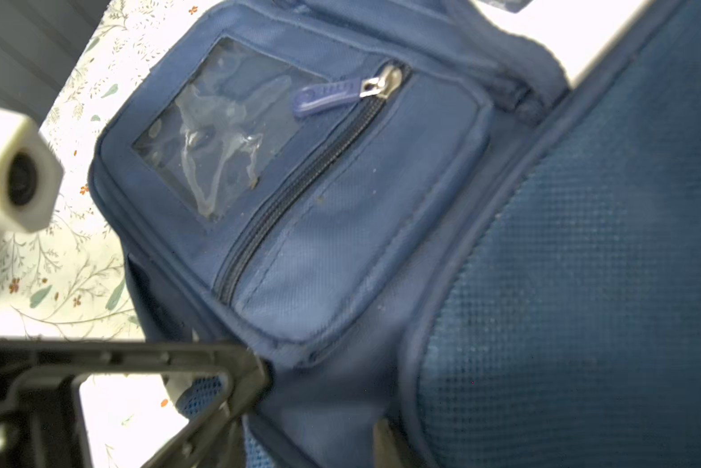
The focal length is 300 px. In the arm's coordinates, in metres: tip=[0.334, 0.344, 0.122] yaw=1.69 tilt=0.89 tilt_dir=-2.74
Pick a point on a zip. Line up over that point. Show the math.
Zip: pixel (376, 88)
Going straight down, the gripper lands at: (309, 433)
Error right in the image ≈ 0.031 m
Error up in the image ≈ 0.124 m
Image right, in the arm's axes = (cos(yaw), sin(yaw)) = (cos(1.69), sin(1.69)) = (-0.119, 0.993)
Image up, in the arm's axes = (-sin(yaw), cos(yaw)) = (-0.993, -0.119)
Move = error right × image right + error up × image up = 0.031 × (-0.119, 0.993) + 0.124 × (-0.993, -0.119) = (-0.127, 0.016) m
Target = tip + move = (0.334, 0.344) + (-0.127, 0.016) = (0.207, 0.360) m
Distance to move = √((-0.127)² + 0.016²) = 0.128 m
Lined up to begin with (within 0.02 m)? 0.128 ≥ 0.02, so no
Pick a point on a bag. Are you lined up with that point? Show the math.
Bag: pixel (385, 292)
Going straight down, the gripper lands at: (309, 433)
Error right in the image ≈ 0.027 m
Error up in the image ≈ 0.040 m
Image right, in the arm's axes = (cos(yaw), sin(yaw)) = (cos(1.69), sin(1.69)) = (-0.119, 0.993)
Image up, in the arm's axes = (-sin(yaw), cos(yaw)) = (-0.993, -0.119)
Move = error right × image right + error up × image up = 0.027 × (-0.119, 0.993) + 0.040 × (-0.993, -0.119) = (-0.043, 0.022) m
Target = tip + move = (0.334, 0.344) + (-0.043, 0.022) = (0.291, 0.366) m
Distance to move = √((-0.043)² + 0.022²) = 0.048 m
Lined up (within 0.02 m)? 0.048 ≥ 0.02, so no
